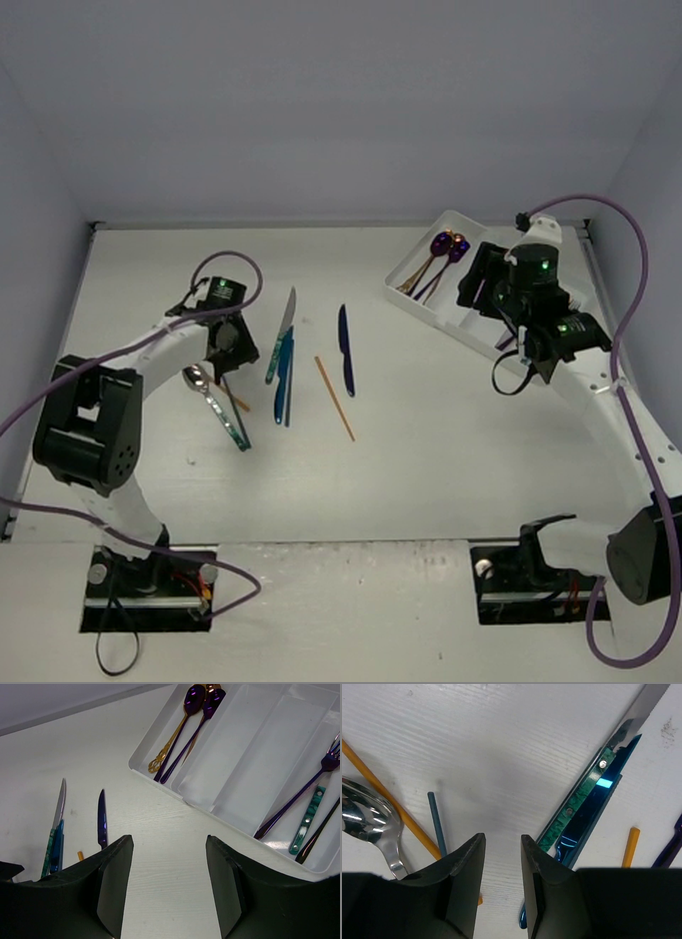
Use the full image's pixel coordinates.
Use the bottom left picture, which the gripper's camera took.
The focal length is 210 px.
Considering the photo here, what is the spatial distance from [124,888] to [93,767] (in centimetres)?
40.2

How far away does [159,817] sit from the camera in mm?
401

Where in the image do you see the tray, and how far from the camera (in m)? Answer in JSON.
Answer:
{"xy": [249, 753], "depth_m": 0.373}

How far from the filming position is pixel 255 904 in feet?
0.20

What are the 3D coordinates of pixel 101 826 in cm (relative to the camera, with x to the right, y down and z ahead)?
(-13.7, 3.4, 43.2)

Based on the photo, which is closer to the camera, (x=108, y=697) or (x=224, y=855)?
(x=224, y=855)

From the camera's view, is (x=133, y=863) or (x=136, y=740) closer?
(x=133, y=863)

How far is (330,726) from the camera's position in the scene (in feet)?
1.12

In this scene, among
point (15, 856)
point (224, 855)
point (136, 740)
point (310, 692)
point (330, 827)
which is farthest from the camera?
point (15, 856)

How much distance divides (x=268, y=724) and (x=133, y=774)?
0.897 feet

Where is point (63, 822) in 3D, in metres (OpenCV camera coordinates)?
(-0.233, 0.027, 0.463)

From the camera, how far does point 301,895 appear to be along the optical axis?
4.4 cm

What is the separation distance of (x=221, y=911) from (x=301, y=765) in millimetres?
333

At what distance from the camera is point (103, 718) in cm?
49.1

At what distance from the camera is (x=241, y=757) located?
0.37 m

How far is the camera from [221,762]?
38.4 centimetres

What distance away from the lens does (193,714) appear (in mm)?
419

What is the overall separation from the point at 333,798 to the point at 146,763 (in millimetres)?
330
